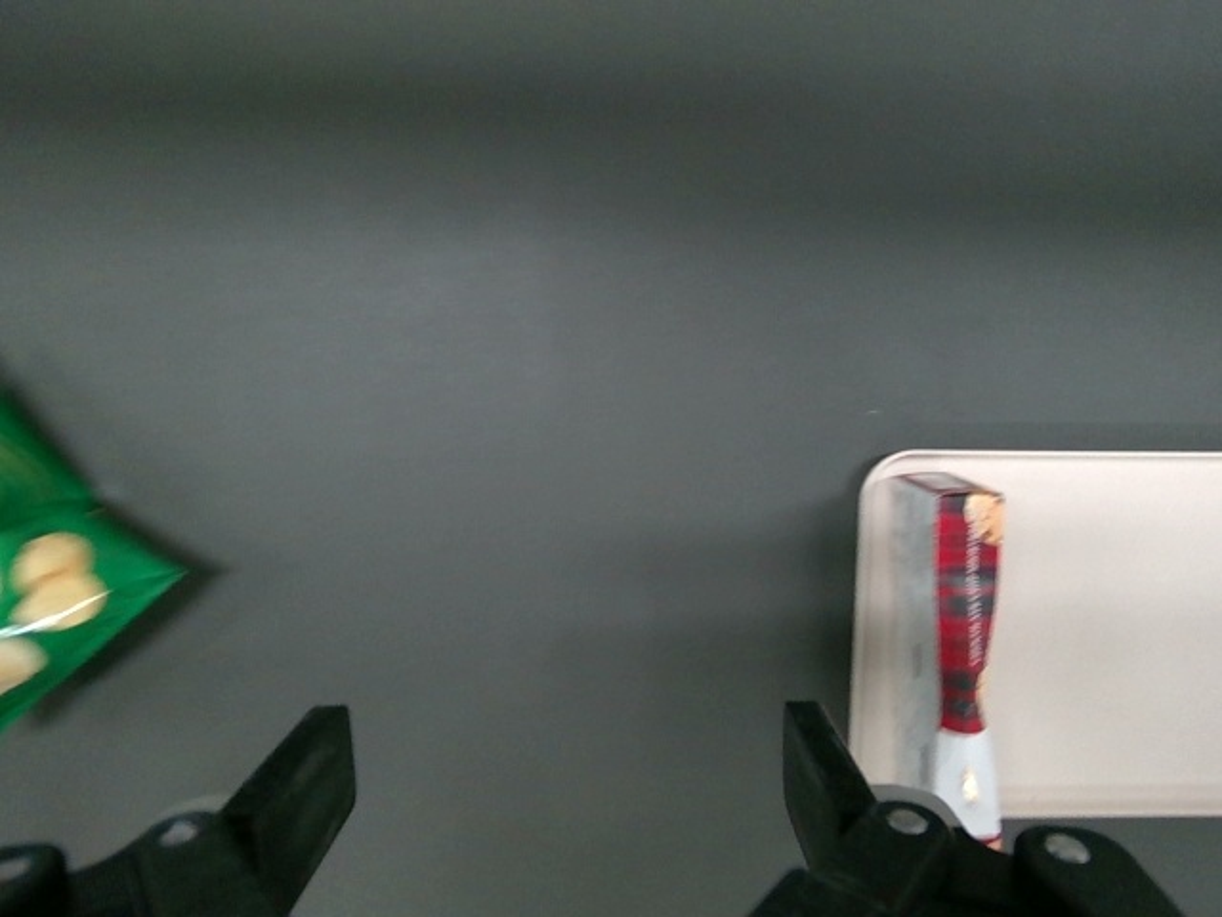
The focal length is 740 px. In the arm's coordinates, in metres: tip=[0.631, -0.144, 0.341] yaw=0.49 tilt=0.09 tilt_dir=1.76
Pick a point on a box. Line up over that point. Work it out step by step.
Box: pixel (965, 631)
Where the gripper would land: (582, 506)
Error right in the picture ≈ 0.215 m
Error up in the picture ≈ -0.060 m
Picture right, in the arm's axes = (cos(yaw), sin(yaw)) = (cos(0.49), sin(0.49)) = (0.882, 0.471)
Picture up, in the arm's axes = (-sin(yaw), cos(yaw)) = (-0.471, 0.882)
Move = error right × picture right + error up × picture up = 0.215 × (0.882, 0.471) + (-0.060) × (-0.471, 0.882) = (0.218, 0.048) m
New position = tip + move = (0.631, -0.144) + (0.218, 0.048) = (0.849, -0.096) m
Distance to move = √(0.218² + 0.048²) = 0.223 m
Lined up before the move (within 0.02 m)? 0.223 ≥ 0.02, so no
